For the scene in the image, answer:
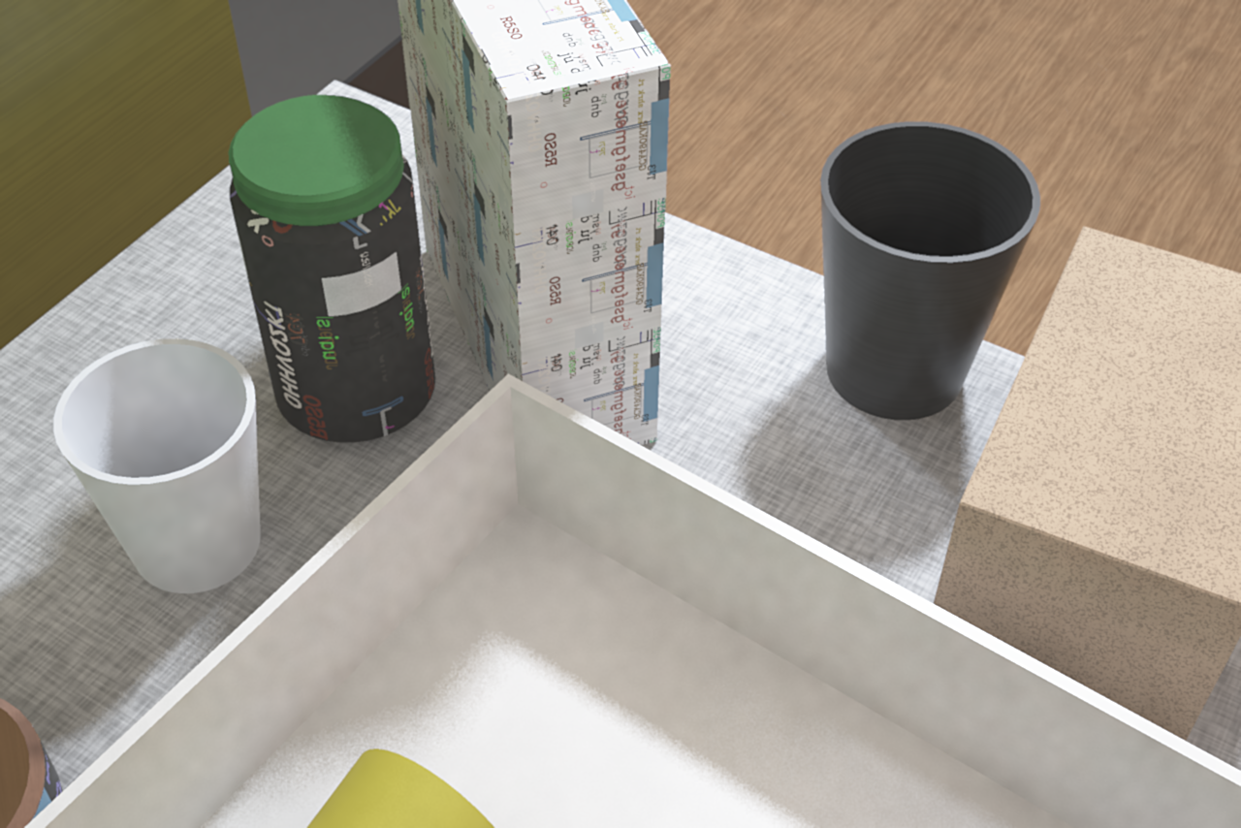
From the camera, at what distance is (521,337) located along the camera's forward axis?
24.18 inches

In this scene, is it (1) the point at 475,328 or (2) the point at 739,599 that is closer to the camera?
(2) the point at 739,599

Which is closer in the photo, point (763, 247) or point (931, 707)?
point (931, 707)

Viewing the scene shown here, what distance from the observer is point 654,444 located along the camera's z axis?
0.691m

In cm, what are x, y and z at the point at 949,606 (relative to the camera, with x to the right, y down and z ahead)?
(12.3, 7.2, 59.1)

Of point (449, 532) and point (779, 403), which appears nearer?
point (449, 532)

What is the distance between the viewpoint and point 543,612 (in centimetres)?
62.7

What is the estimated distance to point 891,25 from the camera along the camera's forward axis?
8.255ft

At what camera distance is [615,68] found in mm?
544

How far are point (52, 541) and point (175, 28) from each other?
33.8cm

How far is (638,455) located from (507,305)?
0.084 metres

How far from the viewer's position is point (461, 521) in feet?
2.055

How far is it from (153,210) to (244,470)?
1.183 feet

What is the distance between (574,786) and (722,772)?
5.5 centimetres

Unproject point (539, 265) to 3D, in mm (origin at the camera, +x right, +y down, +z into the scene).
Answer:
(-30, -56, 590)

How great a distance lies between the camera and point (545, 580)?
0.637m

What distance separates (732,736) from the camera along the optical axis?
23.21 inches

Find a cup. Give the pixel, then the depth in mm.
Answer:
[163, 433], 641 mm
